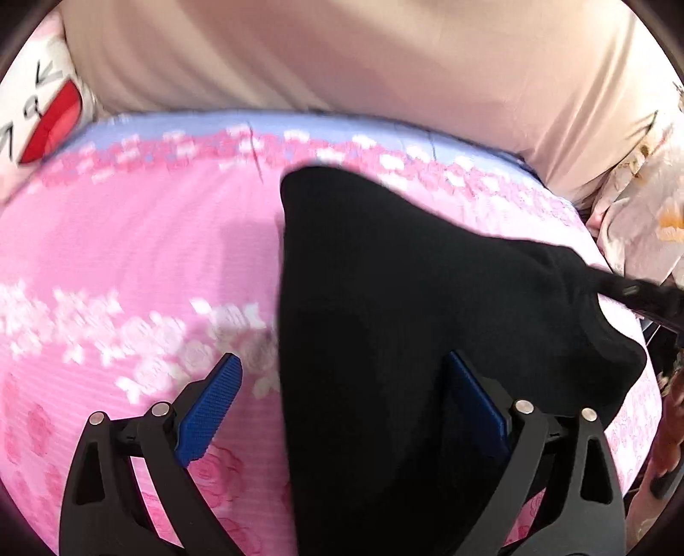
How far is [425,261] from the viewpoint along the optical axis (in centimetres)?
13.8

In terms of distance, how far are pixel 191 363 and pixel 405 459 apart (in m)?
0.123

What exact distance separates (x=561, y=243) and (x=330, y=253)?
0.447 meters

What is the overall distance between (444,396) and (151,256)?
0.704 ft

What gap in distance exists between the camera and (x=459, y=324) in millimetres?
125

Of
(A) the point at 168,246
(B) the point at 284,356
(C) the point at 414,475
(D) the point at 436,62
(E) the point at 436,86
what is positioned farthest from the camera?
(E) the point at 436,86

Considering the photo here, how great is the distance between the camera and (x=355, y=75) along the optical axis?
303 mm

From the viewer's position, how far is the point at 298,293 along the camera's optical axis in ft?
0.425

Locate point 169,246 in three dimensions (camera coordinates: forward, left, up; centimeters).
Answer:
(17.4, 13.5, 2.5)

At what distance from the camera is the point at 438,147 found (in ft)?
1.356

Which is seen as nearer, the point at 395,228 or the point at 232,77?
the point at 395,228

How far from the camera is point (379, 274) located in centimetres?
13.0

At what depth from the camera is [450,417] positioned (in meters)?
0.100

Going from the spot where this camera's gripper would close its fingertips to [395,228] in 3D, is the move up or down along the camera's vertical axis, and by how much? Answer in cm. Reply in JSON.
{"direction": "up", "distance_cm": 6.3}

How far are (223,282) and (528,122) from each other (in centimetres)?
56.1

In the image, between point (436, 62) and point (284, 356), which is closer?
point (284, 356)

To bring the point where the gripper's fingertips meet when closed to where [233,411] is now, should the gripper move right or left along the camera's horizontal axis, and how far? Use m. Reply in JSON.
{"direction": "left", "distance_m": 0.057}

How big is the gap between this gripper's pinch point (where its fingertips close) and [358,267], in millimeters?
41

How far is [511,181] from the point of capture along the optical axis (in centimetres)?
42.0

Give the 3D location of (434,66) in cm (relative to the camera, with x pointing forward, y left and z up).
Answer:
(26.6, -13.4, 30.3)

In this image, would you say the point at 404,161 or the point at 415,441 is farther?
the point at 404,161

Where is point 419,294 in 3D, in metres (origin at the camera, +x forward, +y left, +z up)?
(0.129, -0.040, -0.008)

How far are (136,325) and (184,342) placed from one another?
40mm

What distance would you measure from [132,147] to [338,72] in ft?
1.087

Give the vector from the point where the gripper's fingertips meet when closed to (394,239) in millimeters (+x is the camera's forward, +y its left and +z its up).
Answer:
(11, -30, 56)

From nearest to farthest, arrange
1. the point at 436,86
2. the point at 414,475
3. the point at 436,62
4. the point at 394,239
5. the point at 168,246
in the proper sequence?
the point at 414,475
the point at 394,239
the point at 168,246
the point at 436,62
the point at 436,86

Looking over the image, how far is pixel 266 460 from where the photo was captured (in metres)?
0.106
